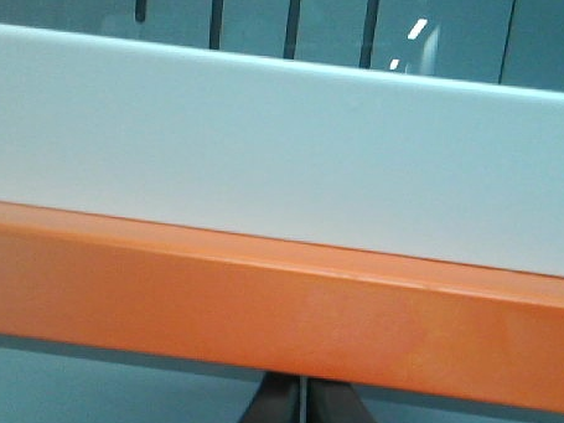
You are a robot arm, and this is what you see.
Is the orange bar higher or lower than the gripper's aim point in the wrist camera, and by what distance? 1.5 cm up.
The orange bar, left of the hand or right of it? Right.
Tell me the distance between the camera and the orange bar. About 11.5 cm.
